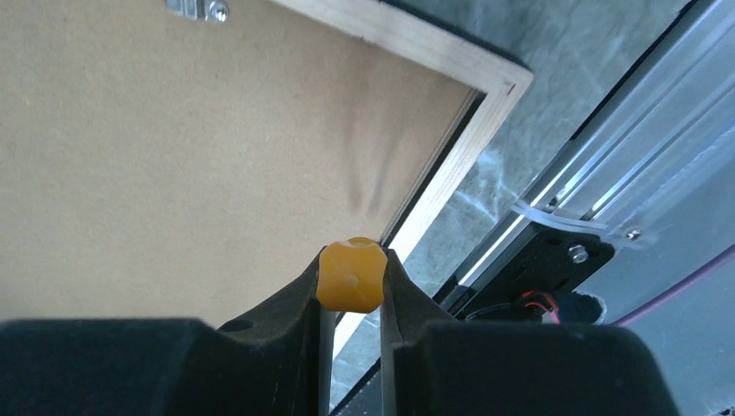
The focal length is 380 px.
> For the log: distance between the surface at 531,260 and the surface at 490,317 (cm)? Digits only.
5.2
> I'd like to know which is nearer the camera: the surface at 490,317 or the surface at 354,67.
surface at 354,67
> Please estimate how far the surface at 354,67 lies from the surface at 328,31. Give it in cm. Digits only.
1.8
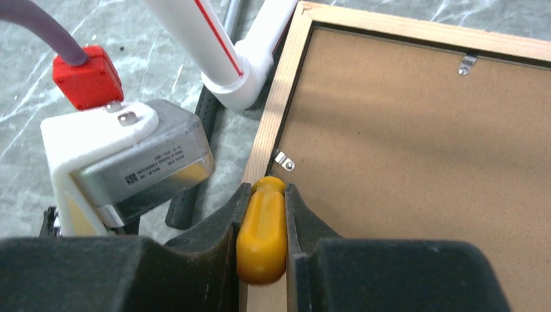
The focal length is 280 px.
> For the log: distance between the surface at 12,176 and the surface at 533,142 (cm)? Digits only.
41.8
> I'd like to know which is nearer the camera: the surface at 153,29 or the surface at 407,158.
surface at 407,158
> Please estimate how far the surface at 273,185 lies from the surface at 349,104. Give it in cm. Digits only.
10.7
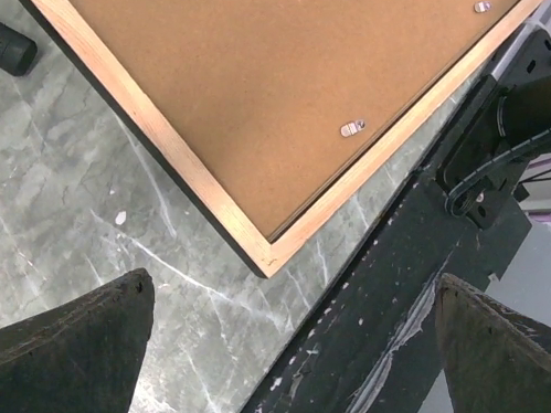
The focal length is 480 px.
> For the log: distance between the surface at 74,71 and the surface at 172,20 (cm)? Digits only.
6.3
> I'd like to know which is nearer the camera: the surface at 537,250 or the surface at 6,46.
surface at 6,46
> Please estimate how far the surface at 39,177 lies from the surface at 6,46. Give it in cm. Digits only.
6.6
